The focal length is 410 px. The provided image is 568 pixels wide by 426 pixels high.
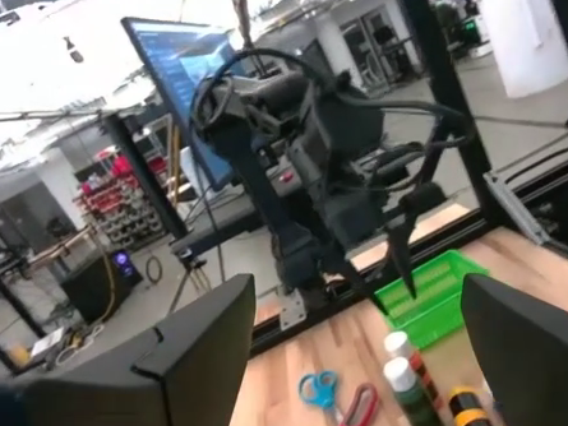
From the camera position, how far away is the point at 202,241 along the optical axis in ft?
4.03

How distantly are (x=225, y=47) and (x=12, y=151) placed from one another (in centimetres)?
448.1

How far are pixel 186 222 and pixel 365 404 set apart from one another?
94.5 centimetres

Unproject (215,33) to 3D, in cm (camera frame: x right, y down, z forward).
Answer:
(-22.5, -59.4, 139.9)

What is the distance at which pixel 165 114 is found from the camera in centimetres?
116.2

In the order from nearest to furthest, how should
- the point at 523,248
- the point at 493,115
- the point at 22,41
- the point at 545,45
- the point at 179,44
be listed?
the point at 523,248
the point at 179,44
the point at 545,45
the point at 493,115
the point at 22,41

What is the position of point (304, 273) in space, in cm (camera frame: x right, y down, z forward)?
(3.6, 10.3, 70.6)

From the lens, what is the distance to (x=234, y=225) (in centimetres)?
117.9

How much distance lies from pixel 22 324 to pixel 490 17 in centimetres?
542.3

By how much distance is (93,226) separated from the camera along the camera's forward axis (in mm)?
5088

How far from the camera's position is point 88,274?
14.113 ft

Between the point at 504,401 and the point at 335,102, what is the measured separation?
0.31 metres

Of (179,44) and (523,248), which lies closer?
(523,248)

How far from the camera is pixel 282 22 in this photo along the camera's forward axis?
4853mm

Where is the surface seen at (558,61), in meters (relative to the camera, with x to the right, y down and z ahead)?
(2.474, -1.368, 3.499)

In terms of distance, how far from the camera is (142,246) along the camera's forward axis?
17.772 feet

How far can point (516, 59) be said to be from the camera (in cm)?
368.9

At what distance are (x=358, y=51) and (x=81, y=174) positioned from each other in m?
3.57

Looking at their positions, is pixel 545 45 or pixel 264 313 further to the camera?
pixel 545 45

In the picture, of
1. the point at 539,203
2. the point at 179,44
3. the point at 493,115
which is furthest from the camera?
the point at 493,115

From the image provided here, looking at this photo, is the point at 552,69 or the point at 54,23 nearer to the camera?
the point at 552,69

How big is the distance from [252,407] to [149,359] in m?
0.63

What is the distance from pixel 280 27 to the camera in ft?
15.98
